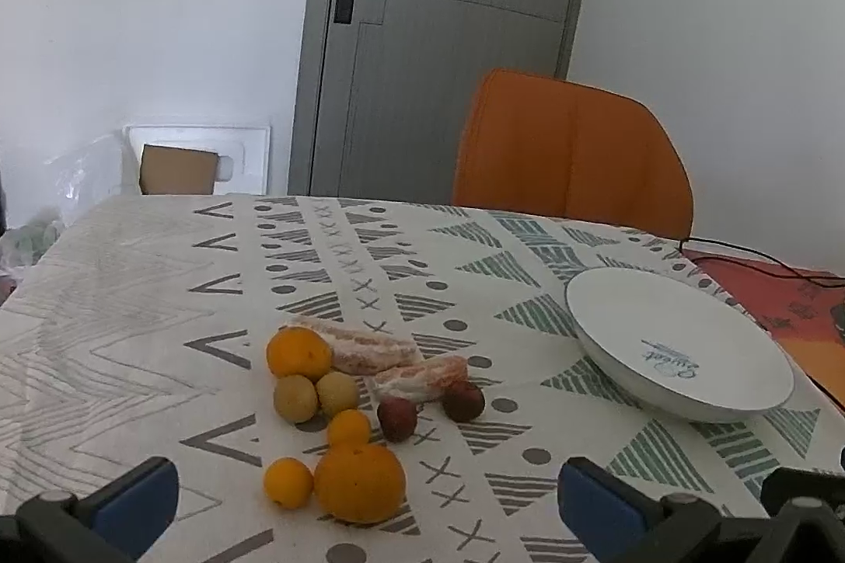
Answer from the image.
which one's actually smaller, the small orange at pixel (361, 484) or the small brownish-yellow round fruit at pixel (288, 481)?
small brownish-yellow round fruit
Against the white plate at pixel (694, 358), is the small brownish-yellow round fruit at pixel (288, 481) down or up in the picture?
down
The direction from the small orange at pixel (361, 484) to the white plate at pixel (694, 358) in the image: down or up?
up
